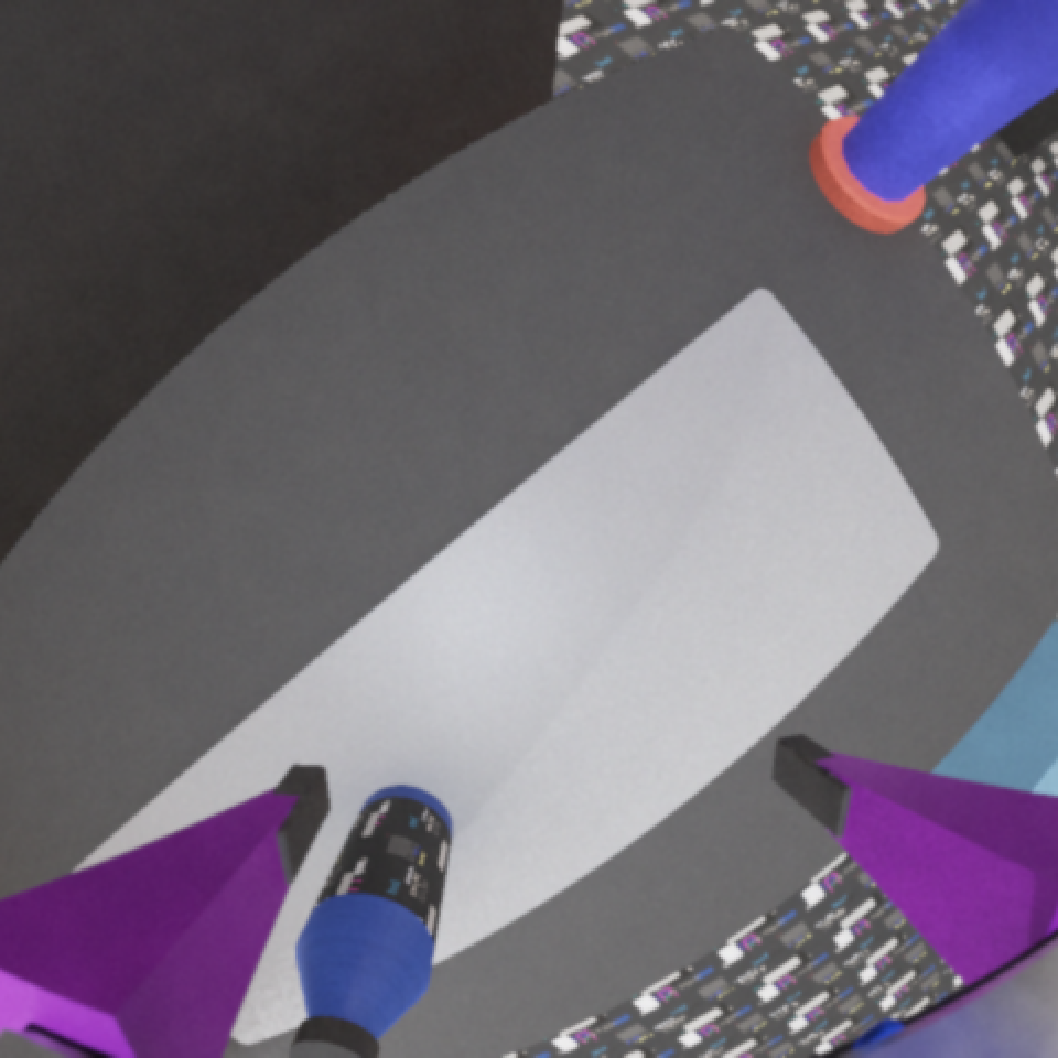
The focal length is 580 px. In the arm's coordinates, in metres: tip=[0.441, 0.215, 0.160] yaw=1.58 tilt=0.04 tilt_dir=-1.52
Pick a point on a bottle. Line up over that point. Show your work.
Bottle: pixel (373, 924)
Where the gripper would land: (525, 622)
Offset right in the picture ≈ -0.065 m
Offset up in the picture ≈ -0.098 m
Picture right, in the arm's axes = (cos(yaw), sin(yaw)) = (cos(1.58), sin(1.58)) = (-0.009, 1.000)
Picture up, in the arm's axes = (-sin(yaw), cos(yaw)) = (-1.000, -0.009)
Move = offset right * picture right + offset up * picture up = -0.065 * (-0.009, 1.000) + (-0.098) * (-1.000, -0.009) = (0.099, -0.064) m
New position = tip + move = (0.441, 0.215) + (0.099, -0.064) = (0.540, 0.151) m
Distance to move = sqrt(0.099^2 + (-0.064)^2) = 0.118 m
Lined up already (within 0.02 m)? 0.118 >= 0.02, so no
